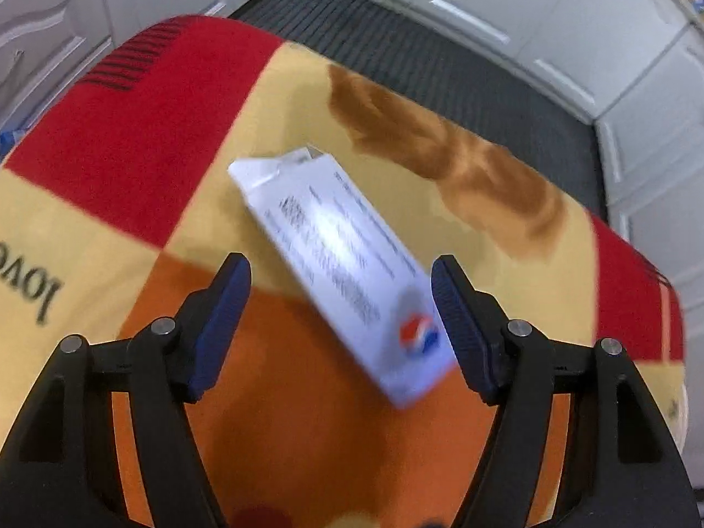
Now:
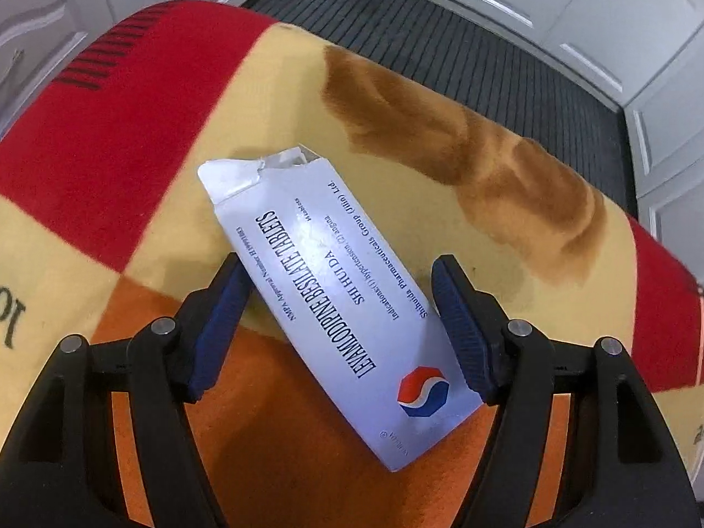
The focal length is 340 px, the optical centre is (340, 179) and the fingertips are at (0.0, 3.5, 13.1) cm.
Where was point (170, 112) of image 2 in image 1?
[197, 115]
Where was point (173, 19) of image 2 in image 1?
[194, 33]
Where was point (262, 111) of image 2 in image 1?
[278, 118]
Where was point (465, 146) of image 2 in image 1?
[445, 150]
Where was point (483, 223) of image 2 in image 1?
[459, 210]
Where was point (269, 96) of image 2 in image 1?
[284, 106]
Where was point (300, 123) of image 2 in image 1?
[310, 128]
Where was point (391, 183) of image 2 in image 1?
[384, 176]
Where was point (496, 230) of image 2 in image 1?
[470, 216]
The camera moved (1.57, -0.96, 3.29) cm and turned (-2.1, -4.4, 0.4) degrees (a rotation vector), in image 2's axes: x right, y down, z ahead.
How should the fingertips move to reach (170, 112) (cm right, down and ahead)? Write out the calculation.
Same point in image 1: (197, 115)
Lens distortion: too large to triangulate
Depth: about 14.4 cm
Right of the camera: about -8.1 cm
Down from the camera: about -3.2 cm
From the fingertips = (right, down, depth) - fingertips = (-8.1, -3.2, 14.4) - (0.0, 3.5, 13.1) = (-8.1, -6.7, 1.3) cm
Would closing now pinch that exact spot? no
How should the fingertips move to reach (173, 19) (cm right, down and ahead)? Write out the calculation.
Same point in image 1: (194, 33)
Lens distortion: too large to triangulate
Depth: about 17.3 cm
Right of the camera: about -10.3 cm
Down from the camera: about -9.8 cm
From the fingertips = (right, down, depth) - fingertips = (-10.3, -9.8, 17.3) - (0.0, 3.5, 13.1) = (-10.3, -13.3, 4.2) cm
Would closing now pinch that exact spot? no
